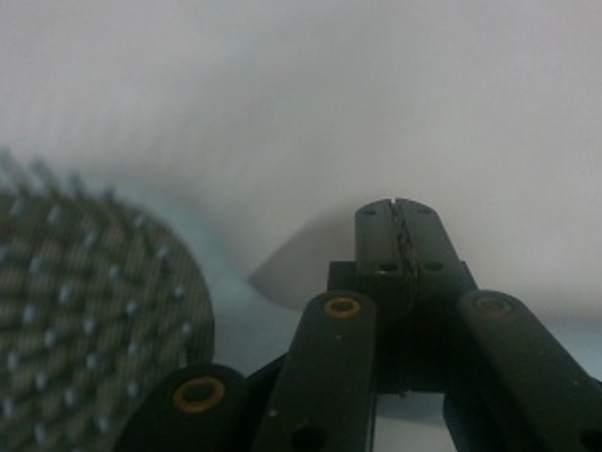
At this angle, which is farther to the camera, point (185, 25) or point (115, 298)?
point (185, 25)

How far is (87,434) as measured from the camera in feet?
0.296

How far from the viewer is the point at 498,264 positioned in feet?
0.378

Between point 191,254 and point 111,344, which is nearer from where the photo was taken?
point 111,344

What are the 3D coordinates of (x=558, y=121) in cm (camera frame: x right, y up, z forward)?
(7.6, 3.1, 12.0)

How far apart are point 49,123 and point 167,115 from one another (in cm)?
3.3

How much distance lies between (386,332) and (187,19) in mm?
108

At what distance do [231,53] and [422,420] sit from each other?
11.5cm

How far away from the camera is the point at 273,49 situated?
12.9 centimetres

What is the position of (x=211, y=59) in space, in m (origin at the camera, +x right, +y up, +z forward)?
(-0.025, 0.048, 0.130)

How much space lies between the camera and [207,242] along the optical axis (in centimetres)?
12.1

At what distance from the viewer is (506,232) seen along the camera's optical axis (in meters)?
0.116

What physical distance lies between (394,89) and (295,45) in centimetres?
3.2

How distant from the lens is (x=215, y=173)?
0.124 m

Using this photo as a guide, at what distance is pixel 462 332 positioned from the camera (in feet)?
0.228

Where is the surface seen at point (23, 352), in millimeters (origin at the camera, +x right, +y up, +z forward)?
(-54, -25, 92)

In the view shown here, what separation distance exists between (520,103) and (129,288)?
0.115m

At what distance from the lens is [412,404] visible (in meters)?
0.111

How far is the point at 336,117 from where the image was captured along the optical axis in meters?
0.125

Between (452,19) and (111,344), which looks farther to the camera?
(452,19)

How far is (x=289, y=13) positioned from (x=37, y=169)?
84mm
